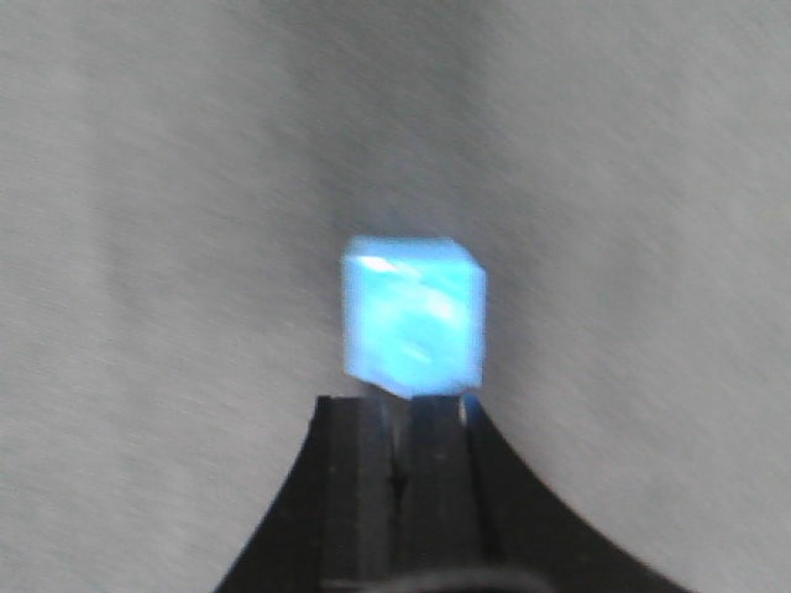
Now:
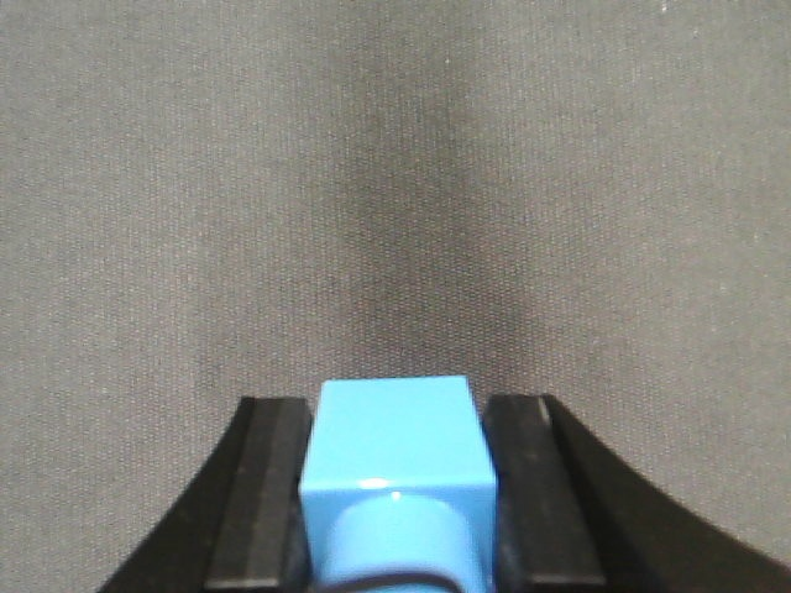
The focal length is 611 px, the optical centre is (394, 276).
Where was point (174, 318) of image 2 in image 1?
[67, 188]
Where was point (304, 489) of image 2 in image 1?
moved
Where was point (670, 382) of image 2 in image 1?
[729, 282]
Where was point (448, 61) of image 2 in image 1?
out of view
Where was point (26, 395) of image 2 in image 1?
out of view
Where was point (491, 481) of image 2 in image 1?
moved
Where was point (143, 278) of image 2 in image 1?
[16, 131]
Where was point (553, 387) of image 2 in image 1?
[577, 287]
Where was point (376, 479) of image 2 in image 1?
moved
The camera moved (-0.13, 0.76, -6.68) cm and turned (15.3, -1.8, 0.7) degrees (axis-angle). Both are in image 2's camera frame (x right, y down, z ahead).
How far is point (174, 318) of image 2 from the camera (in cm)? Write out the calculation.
Same point in image 1: (67, 188)
Lens distortion: small
With the camera's turn undone = (67, 188) rotated by (-15.3, 1.8, -0.7) degrees = (92, 356)
Parallax in x = 92 - 174 = -82 px
Pixels from centre = 92 - 394 = -302 px
Depth = (focal length · move right - pixels from centre · move ahead) / parallax = (611 · (-0.13) - (-302) · (-6.68)) / (-82) = (-79.43 - 2017.36) / (-82) = -2096.79 / (-82) = 25.6 cm
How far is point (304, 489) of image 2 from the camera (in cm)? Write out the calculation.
Same point in image 1: it moved, so can't triangulate
Estimated depth ≈ 8.3 cm
